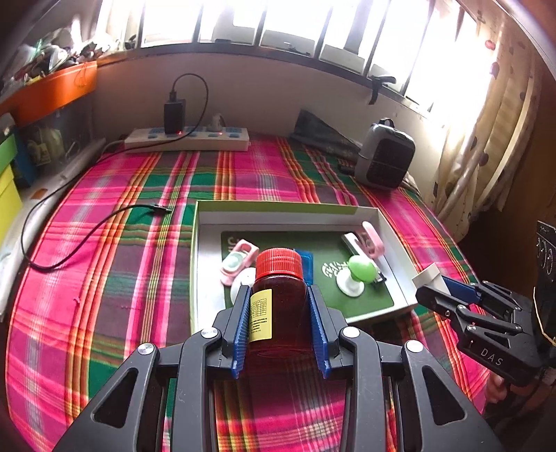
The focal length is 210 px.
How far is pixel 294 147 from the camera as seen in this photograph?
465 mm

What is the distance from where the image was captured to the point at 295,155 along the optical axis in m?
0.435

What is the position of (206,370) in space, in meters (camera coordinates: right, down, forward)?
(-0.024, 0.046, 0.060)

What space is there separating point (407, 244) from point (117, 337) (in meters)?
0.399

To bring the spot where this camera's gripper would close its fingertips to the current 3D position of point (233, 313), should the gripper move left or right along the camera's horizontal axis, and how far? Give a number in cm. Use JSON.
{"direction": "left", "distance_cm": 2.0}

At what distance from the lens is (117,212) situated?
0.211m

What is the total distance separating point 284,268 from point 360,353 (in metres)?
0.060

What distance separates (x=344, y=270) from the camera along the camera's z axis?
0.766ft

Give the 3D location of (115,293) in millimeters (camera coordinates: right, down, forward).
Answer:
(-155, 55, 157)

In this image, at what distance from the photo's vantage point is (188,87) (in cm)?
36.2

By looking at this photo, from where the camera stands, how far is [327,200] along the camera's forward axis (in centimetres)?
33.6

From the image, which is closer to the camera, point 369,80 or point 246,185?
point 246,185

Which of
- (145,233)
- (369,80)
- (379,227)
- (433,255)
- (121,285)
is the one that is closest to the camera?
(121,285)

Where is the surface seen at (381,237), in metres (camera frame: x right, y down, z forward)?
(0.146, 0.002, 0.276)

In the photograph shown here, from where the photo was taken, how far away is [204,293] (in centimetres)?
18.2

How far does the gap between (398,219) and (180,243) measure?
14.32 inches

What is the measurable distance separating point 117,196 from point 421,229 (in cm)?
53.0

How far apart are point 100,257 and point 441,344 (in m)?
0.418

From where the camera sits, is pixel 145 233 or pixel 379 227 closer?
pixel 145 233

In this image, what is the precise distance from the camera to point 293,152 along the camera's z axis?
44.5cm

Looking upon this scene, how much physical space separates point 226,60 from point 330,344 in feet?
1.692

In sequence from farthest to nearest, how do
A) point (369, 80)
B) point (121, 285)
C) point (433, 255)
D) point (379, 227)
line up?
1. point (369, 80)
2. point (433, 255)
3. point (379, 227)
4. point (121, 285)

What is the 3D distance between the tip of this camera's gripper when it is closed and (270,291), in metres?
0.029

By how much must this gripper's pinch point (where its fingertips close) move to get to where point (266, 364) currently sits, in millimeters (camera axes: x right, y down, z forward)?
(-9, 70, 22)

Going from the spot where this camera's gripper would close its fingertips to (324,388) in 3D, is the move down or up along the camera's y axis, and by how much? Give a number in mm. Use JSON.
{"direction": "down", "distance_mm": 94}

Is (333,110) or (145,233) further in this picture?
(333,110)

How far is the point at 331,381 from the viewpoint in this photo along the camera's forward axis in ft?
0.492
